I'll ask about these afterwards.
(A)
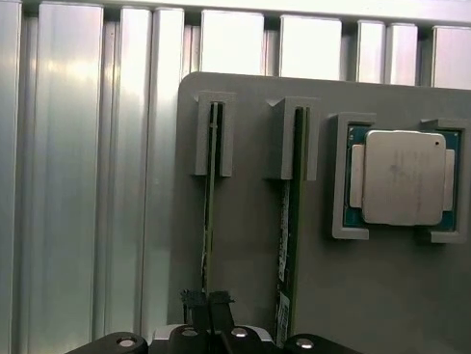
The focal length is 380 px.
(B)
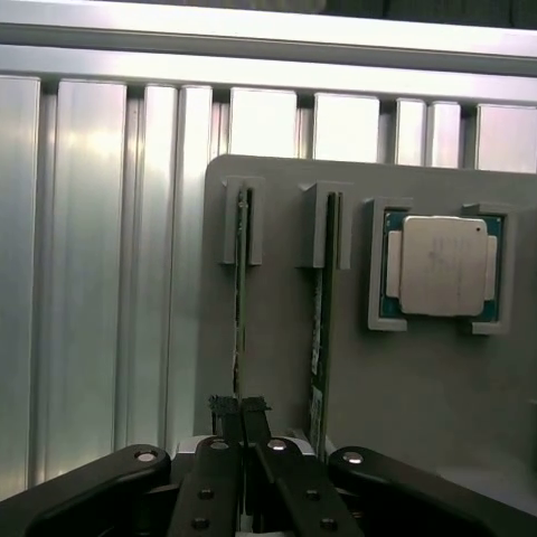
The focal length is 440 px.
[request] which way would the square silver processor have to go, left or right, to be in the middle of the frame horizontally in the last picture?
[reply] Left
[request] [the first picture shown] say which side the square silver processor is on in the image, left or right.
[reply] Right
